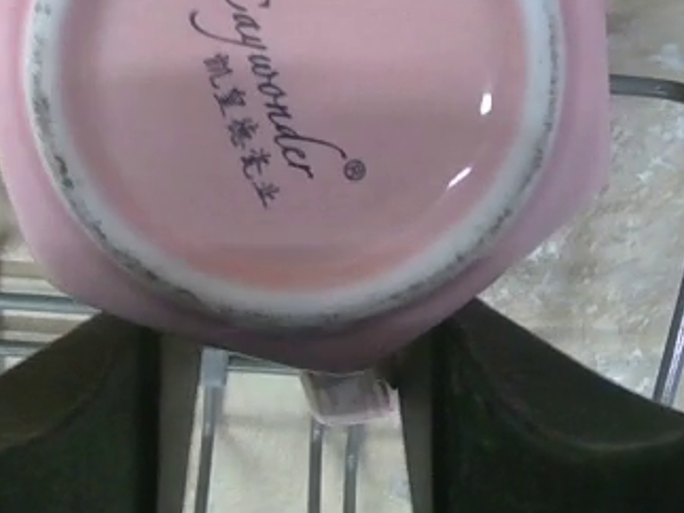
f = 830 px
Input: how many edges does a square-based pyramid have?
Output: eight
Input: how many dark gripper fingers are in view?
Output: two
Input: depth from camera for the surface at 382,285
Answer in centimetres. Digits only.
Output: 8.5
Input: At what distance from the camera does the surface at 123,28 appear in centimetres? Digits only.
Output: 7.6
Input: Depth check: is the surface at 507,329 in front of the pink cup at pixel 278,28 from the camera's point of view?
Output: No.
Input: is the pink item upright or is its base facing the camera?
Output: Its base is facing the camera.
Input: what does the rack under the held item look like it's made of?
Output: It looks like metal wire.
